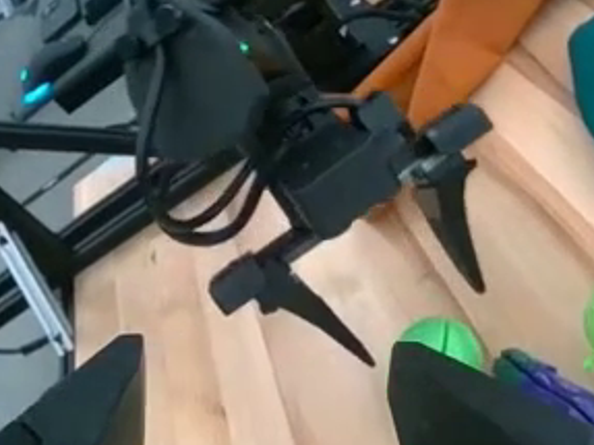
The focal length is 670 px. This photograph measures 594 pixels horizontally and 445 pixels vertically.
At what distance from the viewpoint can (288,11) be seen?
62.7 cm

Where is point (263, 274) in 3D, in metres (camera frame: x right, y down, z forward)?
(-0.020, 0.029, 0.380)

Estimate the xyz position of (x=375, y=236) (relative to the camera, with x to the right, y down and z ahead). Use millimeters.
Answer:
(59, 12, 537)

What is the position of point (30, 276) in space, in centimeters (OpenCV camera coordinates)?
(-27.6, 5.5, 66.1)

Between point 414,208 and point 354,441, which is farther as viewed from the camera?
point 414,208

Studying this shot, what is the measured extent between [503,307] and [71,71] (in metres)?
0.742

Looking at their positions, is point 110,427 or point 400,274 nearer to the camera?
point 110,427

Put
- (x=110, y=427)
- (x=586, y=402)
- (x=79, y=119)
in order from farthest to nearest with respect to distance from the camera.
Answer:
(x=79, y=119) → (x=586, y=402) → (x=110, y=427)

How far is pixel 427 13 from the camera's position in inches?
26.18

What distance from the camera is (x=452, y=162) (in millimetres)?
383

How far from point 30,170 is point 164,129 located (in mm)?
2797

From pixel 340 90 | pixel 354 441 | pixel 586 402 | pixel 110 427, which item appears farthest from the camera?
pixel 340 90

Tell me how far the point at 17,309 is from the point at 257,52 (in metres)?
0.536

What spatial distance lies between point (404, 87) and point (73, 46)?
0.593 m

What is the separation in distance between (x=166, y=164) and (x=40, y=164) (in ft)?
7.713

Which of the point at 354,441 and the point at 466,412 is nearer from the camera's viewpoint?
the point at 466,412

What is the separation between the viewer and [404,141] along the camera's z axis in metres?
0.337

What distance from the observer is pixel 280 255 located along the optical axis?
15.47 inches

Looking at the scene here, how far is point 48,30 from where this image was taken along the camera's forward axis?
3.554 feet

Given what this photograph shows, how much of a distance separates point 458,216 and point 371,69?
0.279 meters

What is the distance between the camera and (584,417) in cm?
34.5

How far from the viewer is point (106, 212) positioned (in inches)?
29.29

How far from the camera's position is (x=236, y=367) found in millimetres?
521
